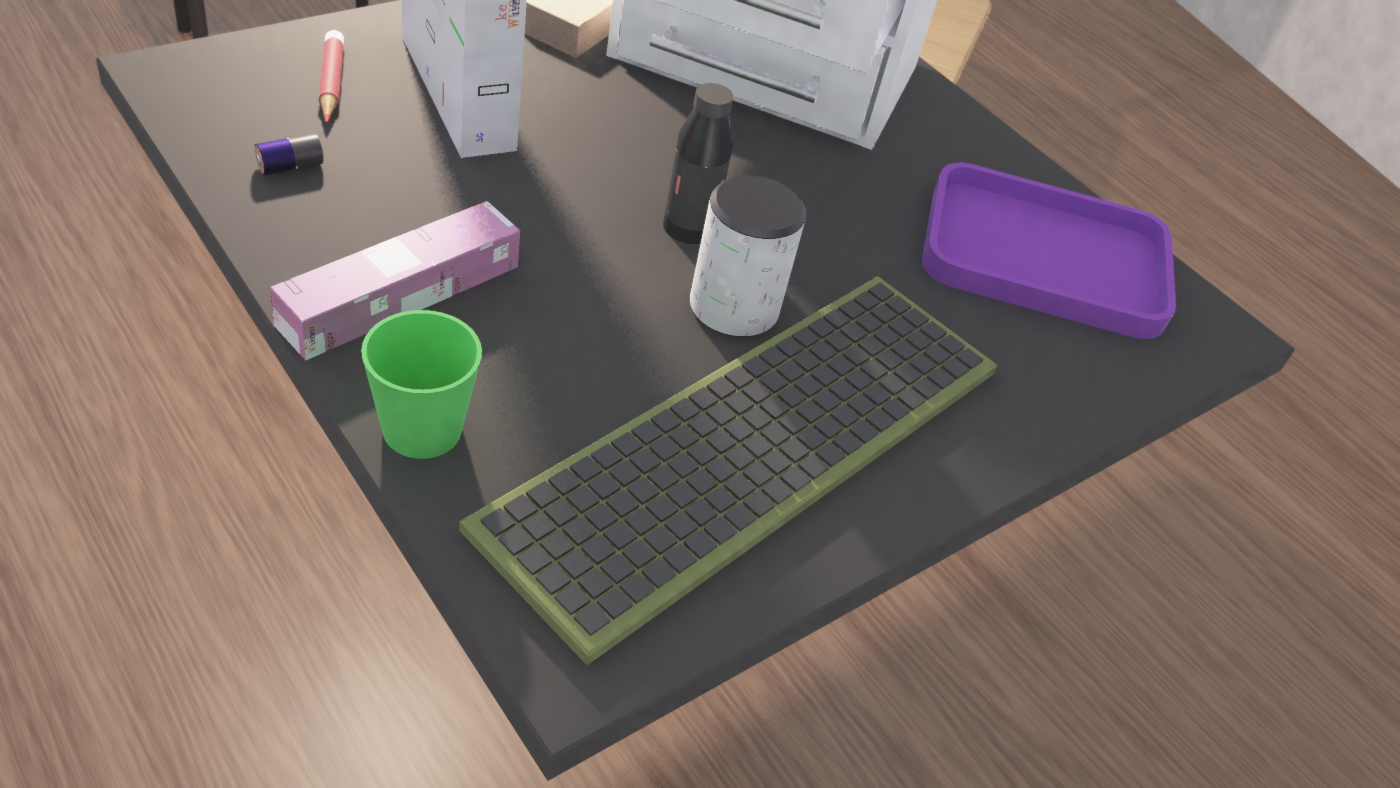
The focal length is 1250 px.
Q: What's nearer the camera in this picture, the bottle @ [699, 162] or the spot at pixel [1023, 548]? Answer in a sentence.
A: Between the bottle @ [699, 162] and the spot at pixel [1023, 548], the one closer to the camera is the bottle @ [699, 162].
Q: So how far away from us is the spot at pixel [1023, 259] in this picture? Answer in a sentence.
A: The camera is separated from the spot at pixel [1023, 259] by 1.129 metres.
Q: What's the distance to the spot at pixel [7, 196] from the camera position? Answer in a sentence.
A: From where the picture was taken, the spot at pixel [7, 196] is about 2.255 metres away.
Q: how far between the spot at pixel [7, 196] and the bottle @ [699, 162]
Answer in a sentence.
A: distance from the spot at pixel [7, 196] to the bottle @ [699, 162] is roughly 1.766 metres
Q: Report the depth value at the tray @ [1051, 250]. Tell me briefly.
A: The tray @ [1051, 250] is at a depth of 1.145 metres.
Q: Say the depth of the battery @ [289, 154]. Answer in a sentence.
A: From the look of it, the battery @ [289, 154] is 1.039 metres from the camera.
Q: How far is the box @ [393, 278] from where the picture was taken? Tell me briefly.
A: From the lens, the box @ [393, 278] is about 0.929 metres away.
